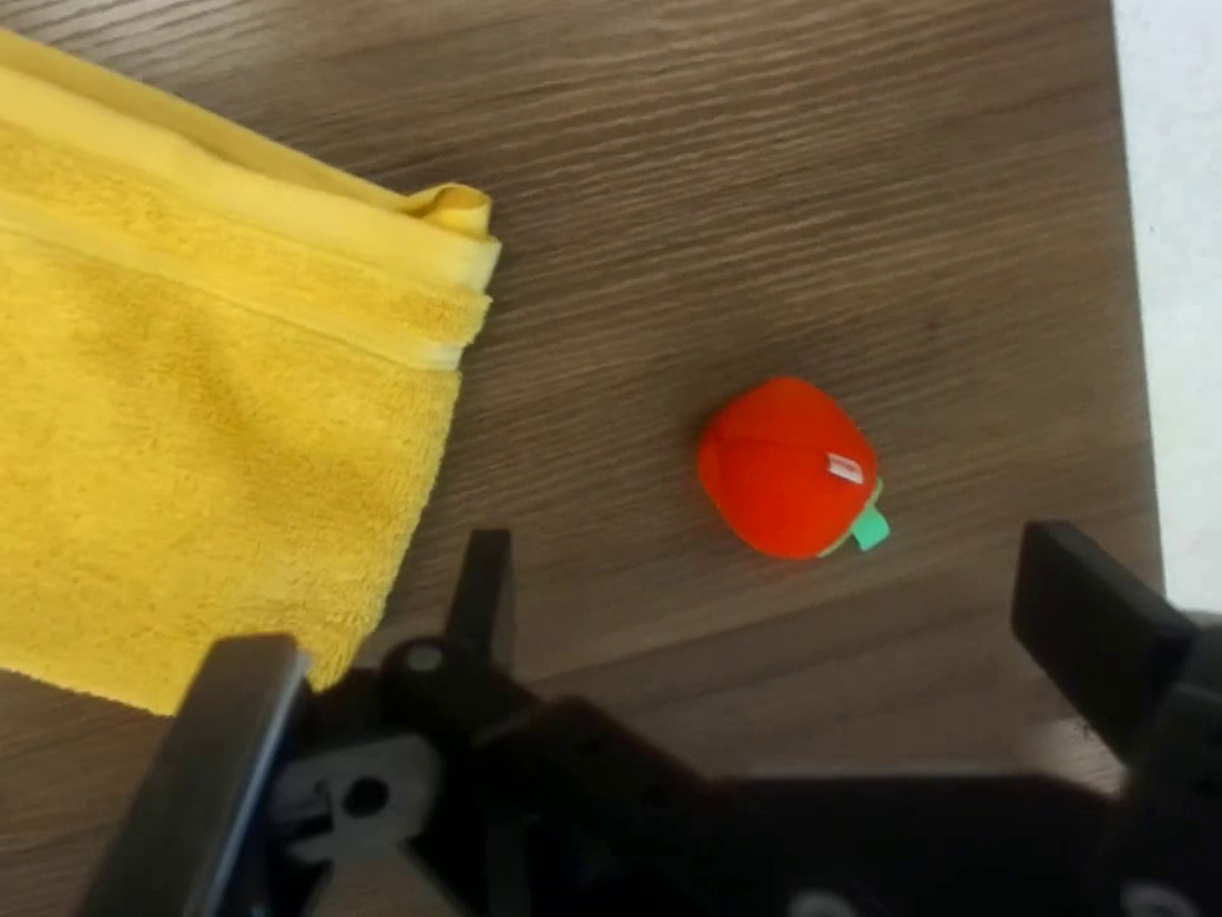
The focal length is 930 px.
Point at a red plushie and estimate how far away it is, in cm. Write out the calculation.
Position in the image: (777, 473)
Edges: (736, 397), (840, 544)
Size in the image = sqrt((840 - 736)^2 + (544 - 397)^2) = 180 px
Real size: about 5.5 cm
Depth = focal length * real size / size in the image = 930 * 5.5 / 180 = 28.4 cm
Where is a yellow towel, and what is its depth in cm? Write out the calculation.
Position in the image: (141, 371)
Edges: (40, 680), (184, 101)
Size in the image = sqrt((184 - 40)^2 + (680 - 101)^2) = 597 px
Real size: about 17.5 cm
Depth = focal length * real size / size in the image = 930 * 17.5 / 597 = 27.3 cm
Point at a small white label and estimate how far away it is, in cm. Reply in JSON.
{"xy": [847, 468], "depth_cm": 27.2}
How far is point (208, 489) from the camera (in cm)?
27.9
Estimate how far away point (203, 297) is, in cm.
26.9
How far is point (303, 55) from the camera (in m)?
0.266
